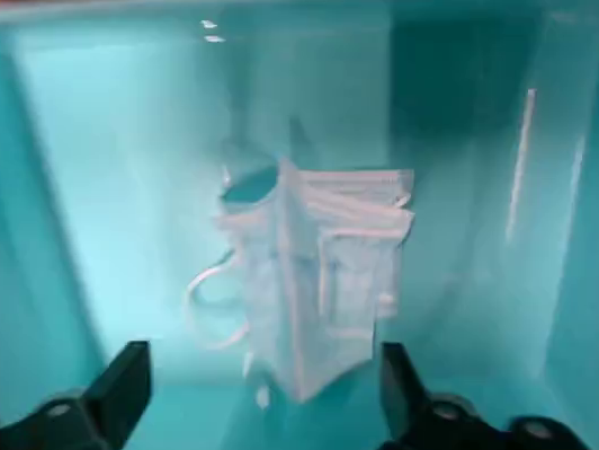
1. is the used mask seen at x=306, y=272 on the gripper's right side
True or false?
true
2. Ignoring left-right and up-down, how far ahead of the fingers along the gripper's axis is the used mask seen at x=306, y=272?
7.9 cm
